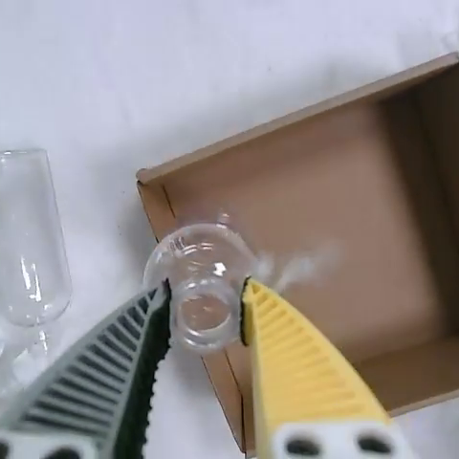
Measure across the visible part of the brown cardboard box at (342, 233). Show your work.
Actual span ≈ 14.4 cm
Edges: (298, 112), (407, 409)
Span in pixels = √((407 − 298)² + (409 − 112)²) = 316 px
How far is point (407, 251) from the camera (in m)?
0.238
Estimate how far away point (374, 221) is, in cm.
23.4
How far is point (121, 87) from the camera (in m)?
0.227
